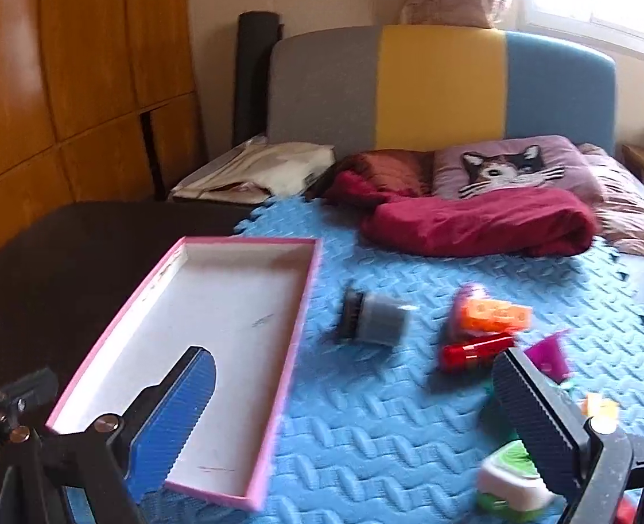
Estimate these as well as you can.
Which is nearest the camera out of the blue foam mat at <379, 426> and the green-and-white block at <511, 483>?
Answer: The green-and-white block
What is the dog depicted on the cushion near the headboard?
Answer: The cushion depicts a cat, not a dog.
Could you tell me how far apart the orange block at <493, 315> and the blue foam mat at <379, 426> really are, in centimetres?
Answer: 13.1 cm
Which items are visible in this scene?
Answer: A shallow open box, a cushion, folded red fabric, a dark-capped container, several small colourful objects, a padded headboard and wooden panels are visible.
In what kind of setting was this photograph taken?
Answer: It appears to be a bedroom, with a textured mat laid over a bed.
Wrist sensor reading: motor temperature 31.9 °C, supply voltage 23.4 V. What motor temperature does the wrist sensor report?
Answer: 31.9 °C
